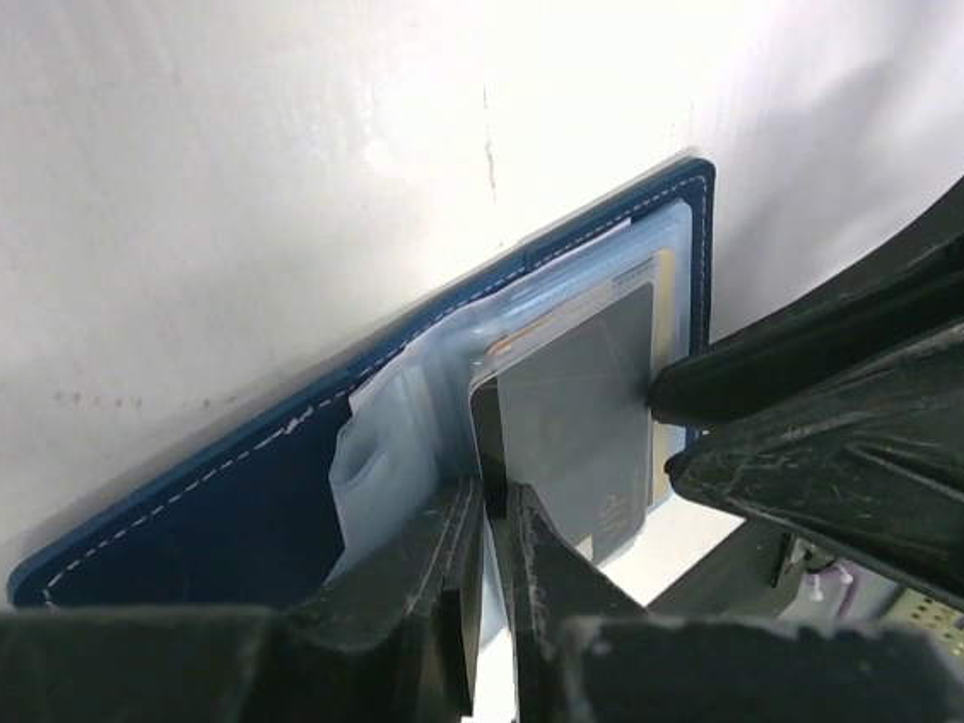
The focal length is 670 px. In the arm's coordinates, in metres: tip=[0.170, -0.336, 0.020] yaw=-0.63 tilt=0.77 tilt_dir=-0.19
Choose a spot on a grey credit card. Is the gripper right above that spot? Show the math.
Grey credit card: at (580, 412)
Going straight down, the gripper lands at: (497, 489)
Gap right in the image: about 0.027 m
Gap up in the image: about 0.009 m
Image right, in the arm's axes = (cos(yaw), sin(yaw)) = (cos(-0.63), sin(-0.63)) = (0.808, -0.589)
Image up, in the arm's axes = (-sin(yaw), cos(yaw)) = (0.589, 0.808)
Move = gap right * image right + gap up * image up = 0.027 * (0.808, -0.589) + 0.009 * (0.589, 0.808) = (0.027, -0.009) m
Goal = tip + move = (0.170, -0.336) + (0.027, -0.009) = (0.197, -0.345) m
Length of the move = sqrt(0.027^2 + (-0.009)^2) = 0.028 m
Lined up (within 0.02 m)? 0.028 >= 0.02, so no
